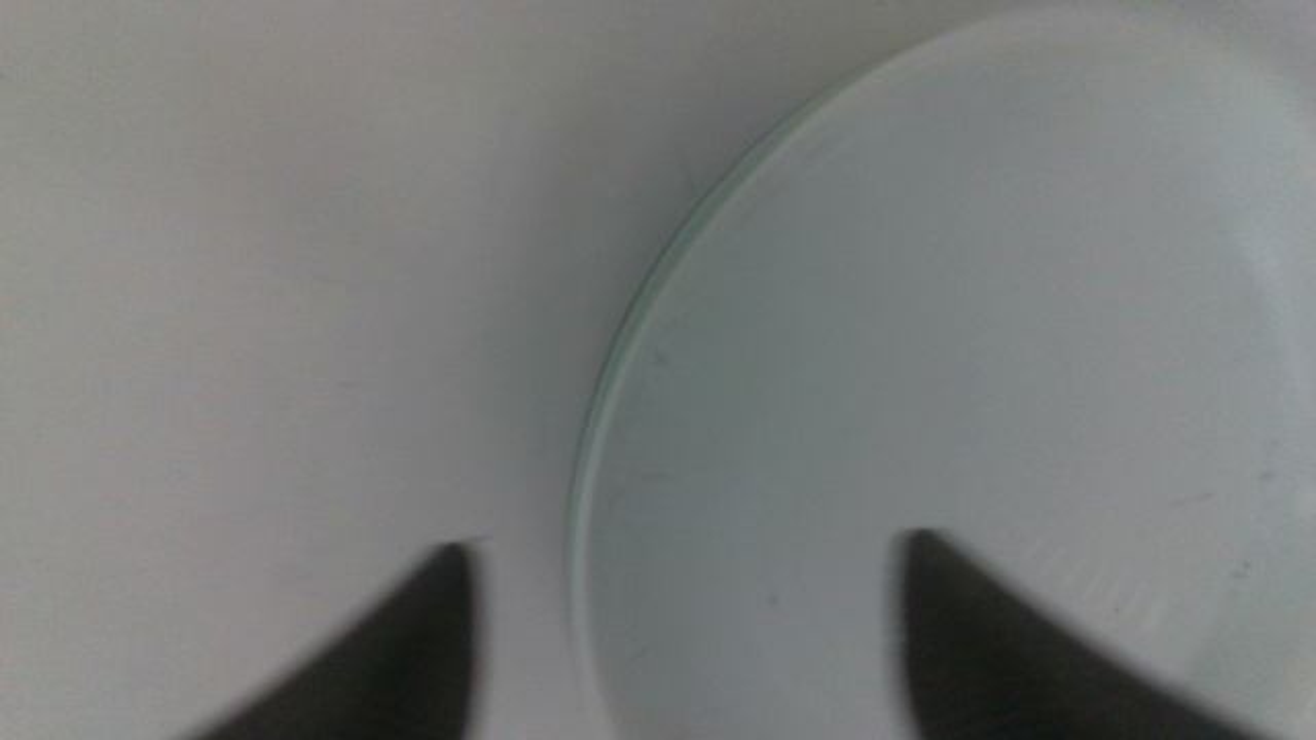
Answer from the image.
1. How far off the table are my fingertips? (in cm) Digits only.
6.0
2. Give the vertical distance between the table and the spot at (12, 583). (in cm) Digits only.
0.0
